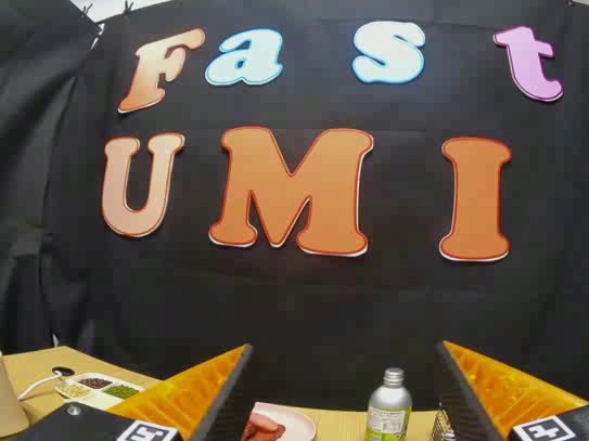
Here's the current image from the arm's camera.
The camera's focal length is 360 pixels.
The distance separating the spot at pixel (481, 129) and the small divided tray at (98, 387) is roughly 42 in.
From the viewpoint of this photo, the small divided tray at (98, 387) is 22 in away.
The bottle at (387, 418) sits 16 in from the camera.
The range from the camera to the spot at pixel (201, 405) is 4 in.
